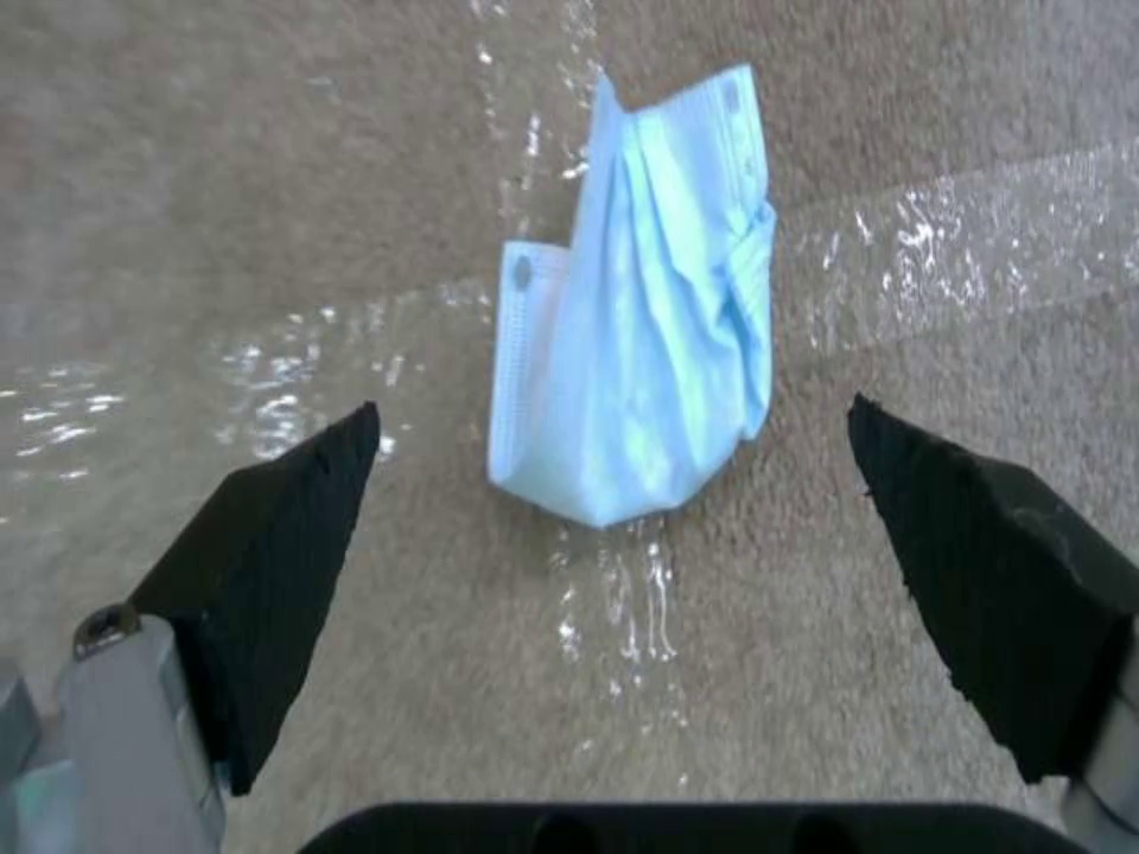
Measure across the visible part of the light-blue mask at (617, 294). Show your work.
True size: about 9.3 cm
Endpoints: (499, 290), (770, 300)
Size in pixels = sqrt((770 - 499)^2 + (300 - 290)^2) = 271 px
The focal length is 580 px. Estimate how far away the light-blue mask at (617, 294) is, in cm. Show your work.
Distance = focal length * true size / size in pixels = 580 * 9.3 / 271 = 19.9 cm
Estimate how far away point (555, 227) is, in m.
0.213
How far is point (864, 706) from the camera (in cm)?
22.5
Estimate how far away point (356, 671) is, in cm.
21.1
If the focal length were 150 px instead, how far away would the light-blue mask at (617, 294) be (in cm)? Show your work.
Distance = focal length * true size / size in pixels = 150 * 9.3 / 271 = 5.1 cm
